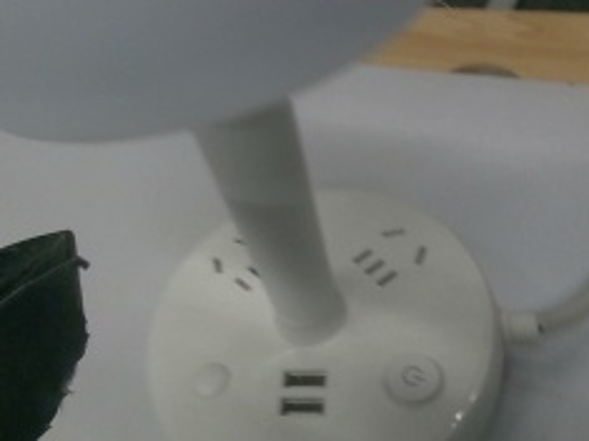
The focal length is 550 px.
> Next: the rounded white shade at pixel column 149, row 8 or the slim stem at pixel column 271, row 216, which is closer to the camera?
The rounded white shade
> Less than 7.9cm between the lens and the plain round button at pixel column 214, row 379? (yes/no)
No
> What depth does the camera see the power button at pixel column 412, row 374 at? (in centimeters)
15.8cm
